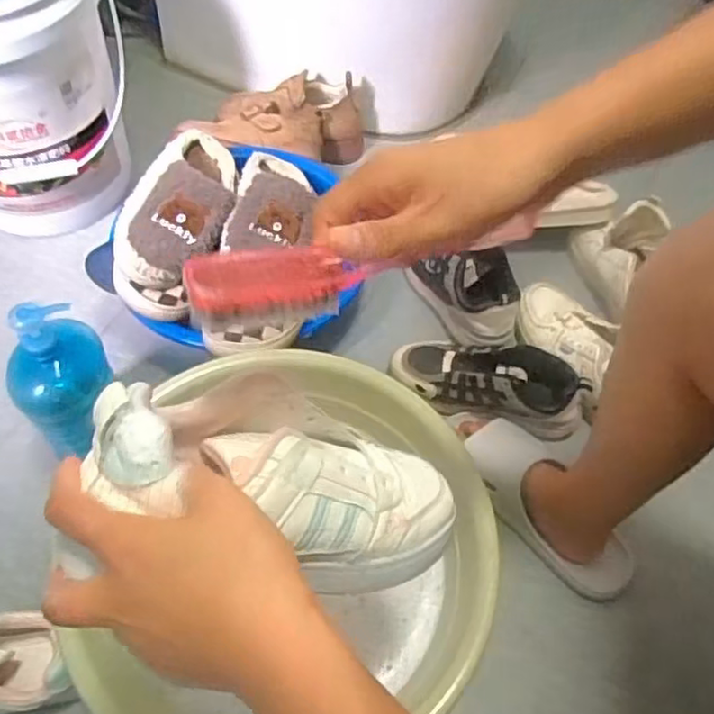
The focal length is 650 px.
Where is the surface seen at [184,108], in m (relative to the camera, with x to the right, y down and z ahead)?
(-0.309, -0.442, 1.156)

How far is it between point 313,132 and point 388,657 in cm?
73.7

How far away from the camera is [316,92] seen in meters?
1.023

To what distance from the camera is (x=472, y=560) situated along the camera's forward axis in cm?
61.8

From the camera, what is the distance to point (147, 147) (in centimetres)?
115.0

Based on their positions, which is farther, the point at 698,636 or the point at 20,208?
the point at 20,208

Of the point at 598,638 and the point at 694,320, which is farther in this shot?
the point at 598,638

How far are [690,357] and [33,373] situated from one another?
23.21 inches

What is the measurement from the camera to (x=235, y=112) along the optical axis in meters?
1.009

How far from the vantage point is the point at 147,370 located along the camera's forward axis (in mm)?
861

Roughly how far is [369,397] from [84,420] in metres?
0.305

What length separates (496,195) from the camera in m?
0.312

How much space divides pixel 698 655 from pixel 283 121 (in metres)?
0.867

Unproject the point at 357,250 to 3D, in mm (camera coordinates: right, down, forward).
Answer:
(0, -50, 309)

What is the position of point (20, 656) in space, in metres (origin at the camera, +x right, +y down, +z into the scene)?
(-0.342, 0.305, 0.631)

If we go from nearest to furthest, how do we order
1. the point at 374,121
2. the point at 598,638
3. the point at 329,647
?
the point at 329,647
the point at 598,638
the point at 374,121

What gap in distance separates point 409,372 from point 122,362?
38.3 centimetres

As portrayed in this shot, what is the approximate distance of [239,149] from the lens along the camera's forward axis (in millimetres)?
924

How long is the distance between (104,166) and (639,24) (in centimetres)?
100.7

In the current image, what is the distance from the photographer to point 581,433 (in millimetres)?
834

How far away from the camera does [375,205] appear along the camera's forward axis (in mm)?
340

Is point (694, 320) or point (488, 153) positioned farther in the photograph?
point (694, 320)

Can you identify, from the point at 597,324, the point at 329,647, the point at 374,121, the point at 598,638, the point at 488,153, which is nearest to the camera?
the point at 329,647
